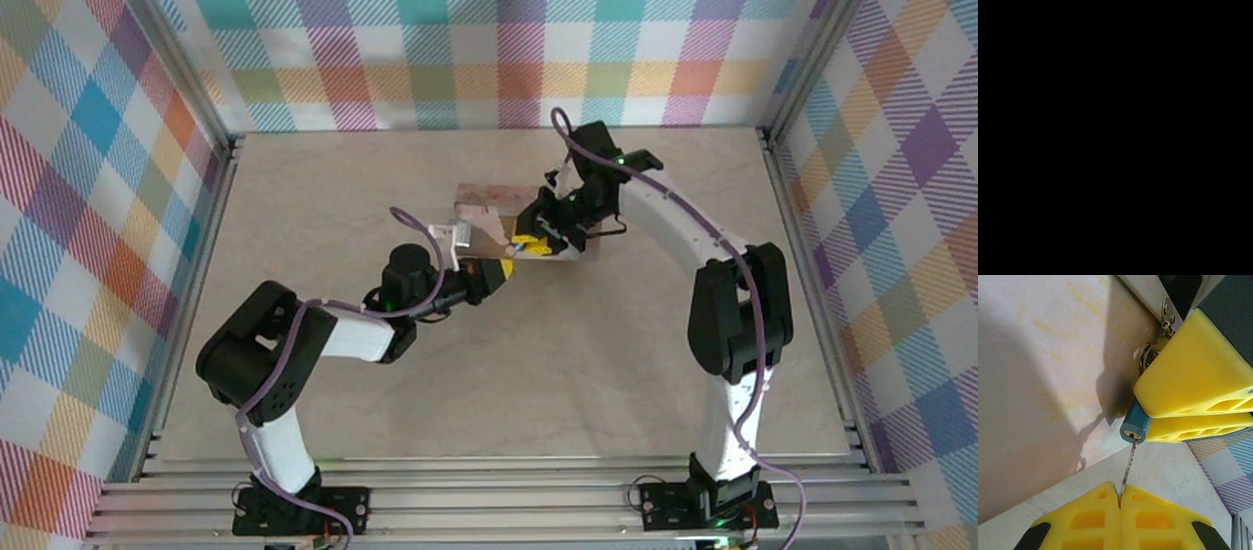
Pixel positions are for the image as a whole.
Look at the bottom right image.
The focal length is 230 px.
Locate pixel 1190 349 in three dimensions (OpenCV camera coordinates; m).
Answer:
(0.027, -0.023, 0.081)

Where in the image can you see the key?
(1128, 467)

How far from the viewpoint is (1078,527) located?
72mm

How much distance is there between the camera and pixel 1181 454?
0.535m

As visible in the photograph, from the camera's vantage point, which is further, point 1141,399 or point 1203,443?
point 1203,443

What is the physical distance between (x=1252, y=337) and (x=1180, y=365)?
0.089 feet

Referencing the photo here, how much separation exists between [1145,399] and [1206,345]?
1.16 inches

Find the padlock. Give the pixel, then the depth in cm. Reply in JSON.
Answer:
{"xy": [1135, 428], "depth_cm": 9.4}

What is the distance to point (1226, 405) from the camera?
8.3 cm

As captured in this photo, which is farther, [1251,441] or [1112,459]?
[1251,441]

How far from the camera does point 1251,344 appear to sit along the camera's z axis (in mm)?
78

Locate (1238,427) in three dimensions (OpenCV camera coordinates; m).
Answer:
(0.064, 0.008, 0.116)

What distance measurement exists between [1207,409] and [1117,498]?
0.046 metres

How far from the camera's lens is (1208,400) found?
7.6cm

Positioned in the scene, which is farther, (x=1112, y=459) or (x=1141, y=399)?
(x=1112, y=459)

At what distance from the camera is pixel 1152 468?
39.3cm

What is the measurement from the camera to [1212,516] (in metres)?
0.482

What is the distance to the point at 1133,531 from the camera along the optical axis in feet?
0.196

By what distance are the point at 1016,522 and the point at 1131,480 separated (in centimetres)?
18.1
